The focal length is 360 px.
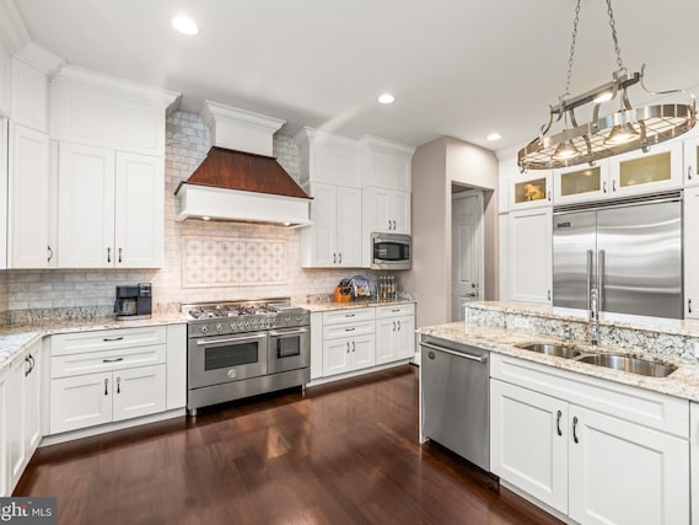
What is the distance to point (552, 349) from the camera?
226 centimetres

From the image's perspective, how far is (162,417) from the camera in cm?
323

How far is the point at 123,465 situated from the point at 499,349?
2.65 meters

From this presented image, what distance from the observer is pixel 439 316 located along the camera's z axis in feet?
14.8

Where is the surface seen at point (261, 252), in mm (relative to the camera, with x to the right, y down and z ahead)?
(-1057, -118, 4340)

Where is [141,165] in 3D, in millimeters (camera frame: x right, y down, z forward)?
(-1877, -880, 3321)

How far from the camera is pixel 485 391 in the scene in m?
2.22

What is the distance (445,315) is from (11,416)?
3910 millimetres

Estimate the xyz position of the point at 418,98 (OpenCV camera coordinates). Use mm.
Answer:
(688, -1624, 3516)

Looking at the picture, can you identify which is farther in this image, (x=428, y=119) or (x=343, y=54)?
(x=428, y=119)

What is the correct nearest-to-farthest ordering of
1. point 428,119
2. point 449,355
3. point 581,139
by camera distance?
point 581,139 < point 449,355 < point 428,119

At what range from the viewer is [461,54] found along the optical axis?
9.01 feet

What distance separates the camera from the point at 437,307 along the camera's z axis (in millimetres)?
4555

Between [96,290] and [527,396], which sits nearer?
[527,396]

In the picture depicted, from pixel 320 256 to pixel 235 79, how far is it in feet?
6.79

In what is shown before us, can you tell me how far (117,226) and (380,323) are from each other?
2.97m

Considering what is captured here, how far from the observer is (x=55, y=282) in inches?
129

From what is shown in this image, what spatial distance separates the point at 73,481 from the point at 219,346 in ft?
4.38

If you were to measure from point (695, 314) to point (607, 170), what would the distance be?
1676 mm

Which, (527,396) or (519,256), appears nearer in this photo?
(527,396)

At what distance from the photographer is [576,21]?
230 centimetres

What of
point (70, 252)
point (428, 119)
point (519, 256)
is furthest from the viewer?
point (519, 256)

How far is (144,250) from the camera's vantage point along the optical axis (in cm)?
335
